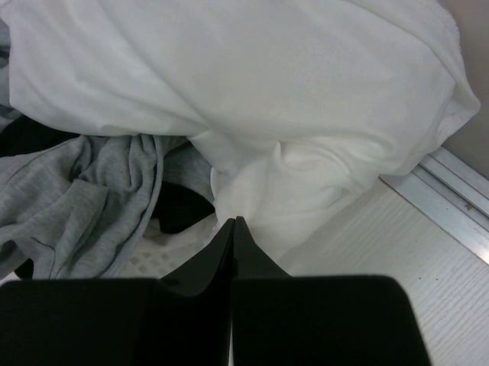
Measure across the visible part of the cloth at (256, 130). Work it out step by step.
True span ≈ 23.6 cm
Opposite edges: (63, 130), (456, 130)
Span in pixels = 456 - 63 = 393 px
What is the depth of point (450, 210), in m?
0.228
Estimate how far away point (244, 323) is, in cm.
3.1
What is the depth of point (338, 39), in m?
0.144
